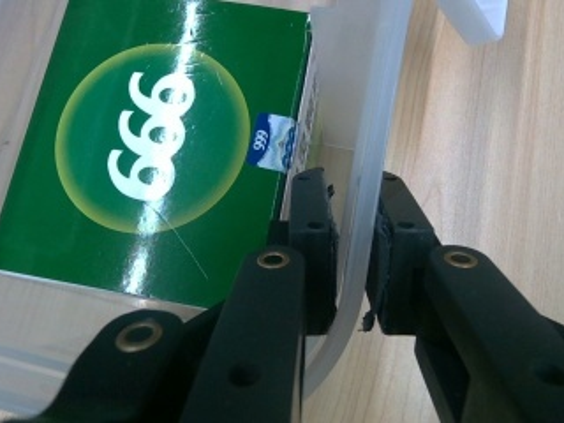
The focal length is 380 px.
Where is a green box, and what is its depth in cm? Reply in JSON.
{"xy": [141, 205], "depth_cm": 10.0}
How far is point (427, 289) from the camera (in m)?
0.077
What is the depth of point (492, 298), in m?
0.064
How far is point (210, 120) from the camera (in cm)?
10.4
